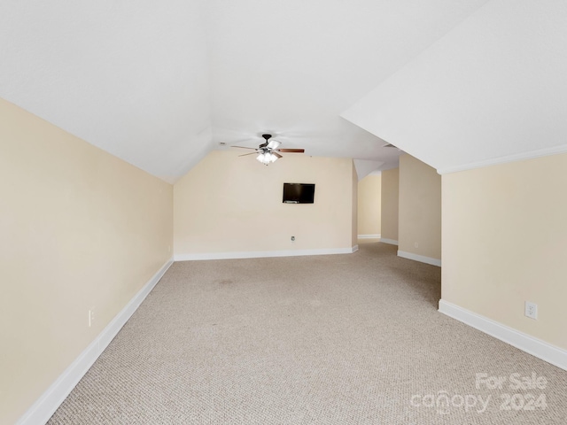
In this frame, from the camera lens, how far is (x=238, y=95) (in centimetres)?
293

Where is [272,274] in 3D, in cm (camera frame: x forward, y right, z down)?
(468, -20, 113)

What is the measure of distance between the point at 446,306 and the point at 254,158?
4688 mm

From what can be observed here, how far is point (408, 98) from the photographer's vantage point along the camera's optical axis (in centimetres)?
243

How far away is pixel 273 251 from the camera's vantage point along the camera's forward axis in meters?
6.31

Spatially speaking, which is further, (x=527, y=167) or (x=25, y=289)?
(x=527, y=167)

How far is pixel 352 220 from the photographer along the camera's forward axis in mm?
6848

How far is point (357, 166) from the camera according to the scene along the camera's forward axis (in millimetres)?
6992

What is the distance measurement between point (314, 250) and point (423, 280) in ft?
8.95

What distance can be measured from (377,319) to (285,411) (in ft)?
5.40

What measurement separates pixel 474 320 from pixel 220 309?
109 inches

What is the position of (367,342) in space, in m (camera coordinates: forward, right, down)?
(2.34, 0.77, 1.19)

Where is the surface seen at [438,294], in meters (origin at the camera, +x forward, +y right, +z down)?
(3.62, 2.20, 1.16)

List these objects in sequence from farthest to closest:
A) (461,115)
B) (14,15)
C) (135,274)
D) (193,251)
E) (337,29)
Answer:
(193,251) → (135,274) → (461,115) → (337,29) → (14,15)

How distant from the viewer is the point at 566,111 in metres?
1.74

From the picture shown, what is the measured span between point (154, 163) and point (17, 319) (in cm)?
265

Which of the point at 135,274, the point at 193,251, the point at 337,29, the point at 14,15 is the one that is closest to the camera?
the point at 14,15

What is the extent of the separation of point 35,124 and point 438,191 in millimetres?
6197

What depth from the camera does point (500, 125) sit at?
2.11 metres

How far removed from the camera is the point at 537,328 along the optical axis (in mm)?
2133

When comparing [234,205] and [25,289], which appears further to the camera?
[234,205]

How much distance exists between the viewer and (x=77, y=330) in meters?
1.82

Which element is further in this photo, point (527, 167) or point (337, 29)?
point (527, 167)
